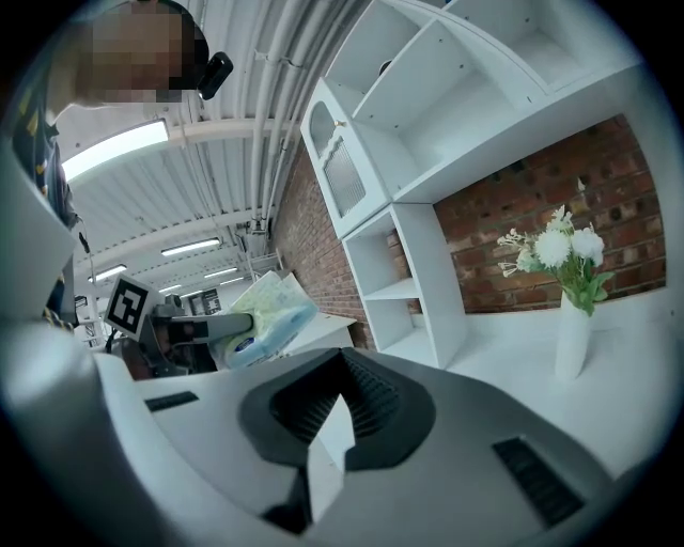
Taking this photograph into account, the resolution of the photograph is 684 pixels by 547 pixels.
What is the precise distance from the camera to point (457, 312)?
0.47 metres

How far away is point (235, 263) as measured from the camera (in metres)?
4.17

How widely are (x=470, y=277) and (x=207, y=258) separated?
5.17 m

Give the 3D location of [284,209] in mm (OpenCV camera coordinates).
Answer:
(-885, -925, 2303)

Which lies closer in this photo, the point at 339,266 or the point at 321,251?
the point at 339,266

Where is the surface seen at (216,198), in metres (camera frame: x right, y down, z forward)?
(-2.092, -1.198, 2.139)

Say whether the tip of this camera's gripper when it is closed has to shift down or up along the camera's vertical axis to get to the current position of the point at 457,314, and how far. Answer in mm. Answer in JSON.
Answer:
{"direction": "down", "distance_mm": 96}

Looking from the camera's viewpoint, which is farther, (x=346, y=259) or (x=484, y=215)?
(x=346, y=259)

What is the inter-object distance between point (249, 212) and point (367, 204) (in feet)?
10.65

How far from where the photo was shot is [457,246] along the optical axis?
1.796 ft

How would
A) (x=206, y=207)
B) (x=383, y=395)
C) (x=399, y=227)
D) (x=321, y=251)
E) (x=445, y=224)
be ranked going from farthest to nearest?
(x=206, y=207) → (x=321, y=251) → (x=445, y=224) → (x=399, y=227) → (x=383, y=395)

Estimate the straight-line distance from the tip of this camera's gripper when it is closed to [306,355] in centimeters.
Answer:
1.9

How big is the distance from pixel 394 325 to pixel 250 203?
321.9cm

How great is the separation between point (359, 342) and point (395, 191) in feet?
4.38

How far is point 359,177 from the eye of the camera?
1.521 feet

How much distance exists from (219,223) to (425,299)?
3543mm

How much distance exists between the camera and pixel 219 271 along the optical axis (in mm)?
3904

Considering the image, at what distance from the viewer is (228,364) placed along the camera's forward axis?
0.15 meters

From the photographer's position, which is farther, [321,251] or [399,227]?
[321,251]

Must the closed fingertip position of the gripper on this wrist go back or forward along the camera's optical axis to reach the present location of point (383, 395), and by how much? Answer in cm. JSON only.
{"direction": "back", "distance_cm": 3.9}

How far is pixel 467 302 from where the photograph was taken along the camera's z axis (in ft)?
1.84

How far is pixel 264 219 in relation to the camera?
2.68 m

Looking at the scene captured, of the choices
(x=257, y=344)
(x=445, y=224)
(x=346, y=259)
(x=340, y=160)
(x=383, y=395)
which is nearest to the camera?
(x=383, y=395)

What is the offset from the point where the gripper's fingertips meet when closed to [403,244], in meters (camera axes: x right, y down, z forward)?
(0.165, -0.121, 0.295)

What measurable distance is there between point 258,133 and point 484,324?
197.5 cm

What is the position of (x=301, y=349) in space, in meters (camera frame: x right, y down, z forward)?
(-0.291, 0.568, 1.064)

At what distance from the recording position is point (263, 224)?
289.7 cm
